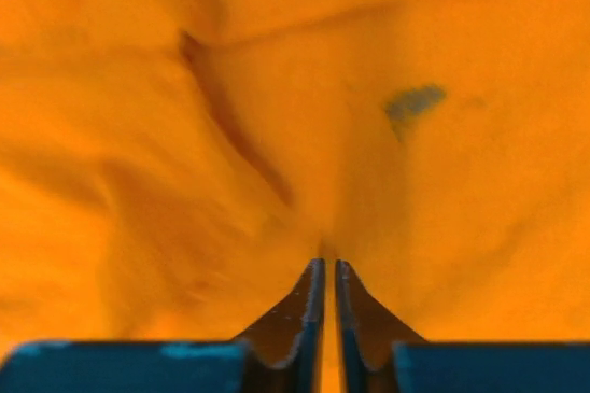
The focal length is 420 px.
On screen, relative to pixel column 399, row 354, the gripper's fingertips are higher.
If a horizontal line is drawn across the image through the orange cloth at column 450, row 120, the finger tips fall below it.
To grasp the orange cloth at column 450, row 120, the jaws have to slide right.
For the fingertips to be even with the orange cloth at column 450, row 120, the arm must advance 3 centimetres.
